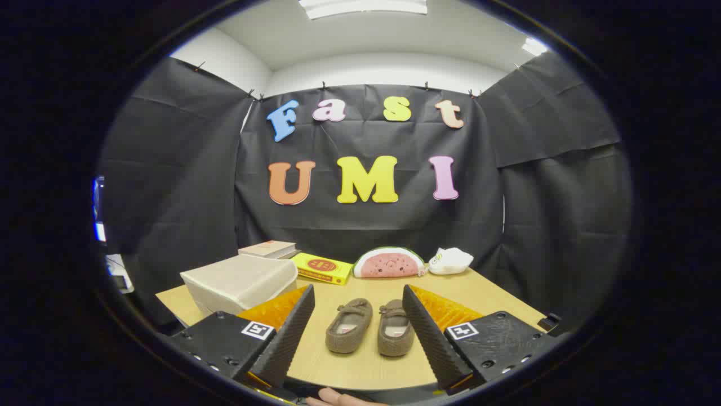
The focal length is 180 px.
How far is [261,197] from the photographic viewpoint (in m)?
1.07

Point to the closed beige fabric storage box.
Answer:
[239,283]

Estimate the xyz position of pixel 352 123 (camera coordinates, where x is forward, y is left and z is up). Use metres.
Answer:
(1.083, 0.089, 0.628)

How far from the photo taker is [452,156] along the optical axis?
1.02 meters

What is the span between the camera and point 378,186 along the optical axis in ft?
3.47

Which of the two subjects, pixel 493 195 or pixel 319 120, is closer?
pixel 493 195

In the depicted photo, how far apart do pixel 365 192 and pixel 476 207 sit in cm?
71.6

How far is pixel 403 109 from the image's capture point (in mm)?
1065

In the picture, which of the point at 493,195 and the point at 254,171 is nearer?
the point at 493,195

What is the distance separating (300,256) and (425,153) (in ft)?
3.19

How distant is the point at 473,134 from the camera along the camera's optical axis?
1.01 m

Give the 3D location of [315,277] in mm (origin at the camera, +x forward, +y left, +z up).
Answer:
(642, 196, -318)

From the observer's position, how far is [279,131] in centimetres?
113.3

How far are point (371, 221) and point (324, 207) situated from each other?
0.30 meters

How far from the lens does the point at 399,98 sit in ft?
3.51

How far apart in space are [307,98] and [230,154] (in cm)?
77.5

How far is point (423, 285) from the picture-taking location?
2.010ft
